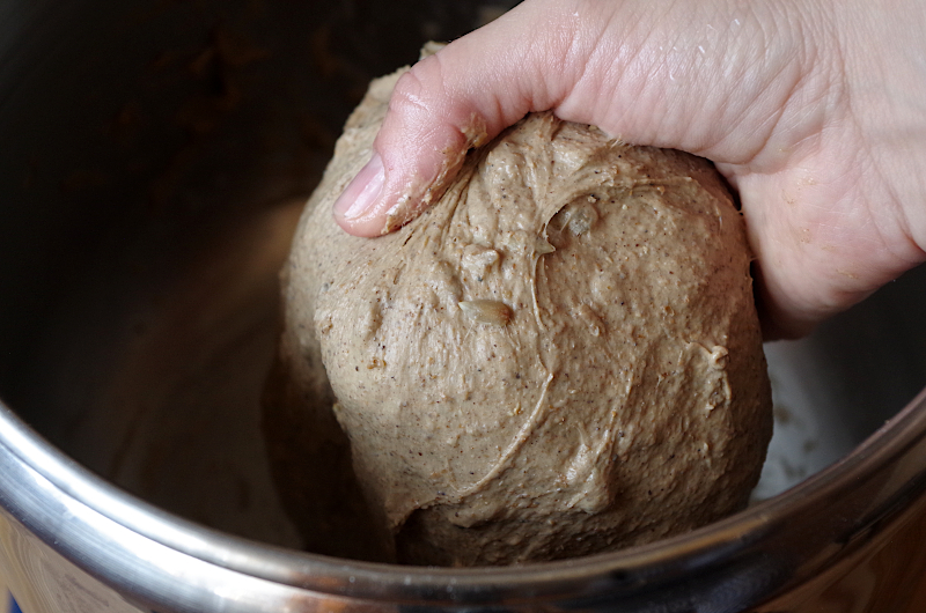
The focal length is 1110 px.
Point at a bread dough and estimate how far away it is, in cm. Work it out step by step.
Pixel: (534, 347)
Edge pixels: (287, 312), (766, 382)
Size in pixels = sqrt((766 - 287)**2 + (382 - 312)**2) = 484 px
True size ~ 13.5 cm
Distance from the camera = focal length * true size / size in pixels = 1110 * 13.5 / 484 = 31.0 cm
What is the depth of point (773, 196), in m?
0.34
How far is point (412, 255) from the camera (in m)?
0.31
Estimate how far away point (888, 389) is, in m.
0.42
